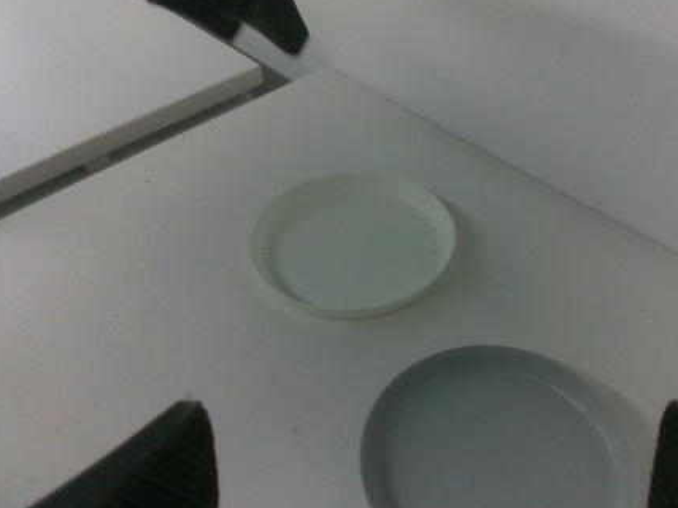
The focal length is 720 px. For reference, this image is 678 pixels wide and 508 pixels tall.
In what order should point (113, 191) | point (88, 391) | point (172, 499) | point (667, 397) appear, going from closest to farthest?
1. point (172, 499)
2. point (667, 397)
3. point (88, 391)
4. point (113, 191)

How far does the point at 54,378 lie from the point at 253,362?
0.151 m

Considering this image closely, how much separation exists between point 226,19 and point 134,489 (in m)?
0.436

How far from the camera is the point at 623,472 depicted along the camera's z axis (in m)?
0.475

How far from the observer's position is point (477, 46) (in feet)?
2.285

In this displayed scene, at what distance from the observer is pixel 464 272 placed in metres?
0.622

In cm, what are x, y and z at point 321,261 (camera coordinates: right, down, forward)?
(-1.5, 0.6, 63.9)

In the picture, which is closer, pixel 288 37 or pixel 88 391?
pixel 288 37

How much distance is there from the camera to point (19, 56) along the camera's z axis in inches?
36.70

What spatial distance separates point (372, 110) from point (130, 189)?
0.886ft

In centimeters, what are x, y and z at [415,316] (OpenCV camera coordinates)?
(6.3, 5.2, 59.1)

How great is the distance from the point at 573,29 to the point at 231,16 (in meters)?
0.296

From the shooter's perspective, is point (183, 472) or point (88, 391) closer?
point (183, 472)

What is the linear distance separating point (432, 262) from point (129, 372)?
0.865ft

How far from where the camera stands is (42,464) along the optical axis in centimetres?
52.2

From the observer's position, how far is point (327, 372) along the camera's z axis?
0.558 meters

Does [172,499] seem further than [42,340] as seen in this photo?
No

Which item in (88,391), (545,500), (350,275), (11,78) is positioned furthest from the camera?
(11,78)

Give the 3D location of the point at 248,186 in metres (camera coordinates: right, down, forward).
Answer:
(-0.089, -0.067, 0.723)

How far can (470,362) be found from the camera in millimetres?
550

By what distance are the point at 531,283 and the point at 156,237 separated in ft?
1.124

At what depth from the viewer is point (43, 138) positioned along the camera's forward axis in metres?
0.801

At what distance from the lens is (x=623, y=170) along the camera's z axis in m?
0.629
